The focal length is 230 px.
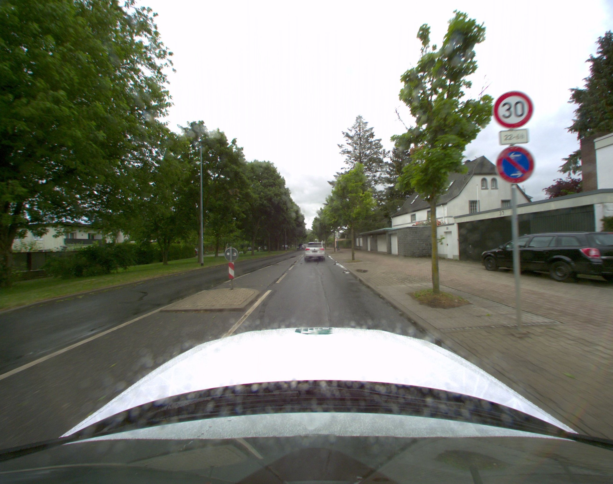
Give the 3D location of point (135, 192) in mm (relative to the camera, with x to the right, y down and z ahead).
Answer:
(-9931, -2670, 12986)

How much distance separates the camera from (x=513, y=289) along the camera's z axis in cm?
600

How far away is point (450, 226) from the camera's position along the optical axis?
16343mm

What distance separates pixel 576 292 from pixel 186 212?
2261 centimetres

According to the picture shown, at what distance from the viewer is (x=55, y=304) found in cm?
598

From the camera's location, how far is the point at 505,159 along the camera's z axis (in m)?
3.67

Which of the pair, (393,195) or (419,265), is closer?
(419,265)

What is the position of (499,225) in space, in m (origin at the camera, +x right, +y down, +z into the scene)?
(10.04, -0.78, 12.18)

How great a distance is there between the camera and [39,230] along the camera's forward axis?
12173 millimetres

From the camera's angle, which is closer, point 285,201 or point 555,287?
point 555,287

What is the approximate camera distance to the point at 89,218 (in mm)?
14565

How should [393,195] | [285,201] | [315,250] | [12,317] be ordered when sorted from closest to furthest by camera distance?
[12,317] < [315,250] < [285,201] < [393,195]

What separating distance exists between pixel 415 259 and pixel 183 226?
1920 centimetres

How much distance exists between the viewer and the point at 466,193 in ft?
83.8

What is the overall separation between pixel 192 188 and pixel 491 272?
18851 millimetres

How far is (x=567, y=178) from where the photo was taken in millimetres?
22696

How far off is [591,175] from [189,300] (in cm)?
2105

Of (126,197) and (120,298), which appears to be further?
(126,197)

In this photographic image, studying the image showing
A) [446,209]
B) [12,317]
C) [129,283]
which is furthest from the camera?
[446,209]

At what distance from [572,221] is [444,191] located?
23.7ft

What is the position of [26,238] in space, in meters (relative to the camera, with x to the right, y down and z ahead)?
(-15.33, -0.14, 12.36)

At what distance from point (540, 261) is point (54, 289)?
16.8m

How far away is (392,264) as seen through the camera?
1367cm
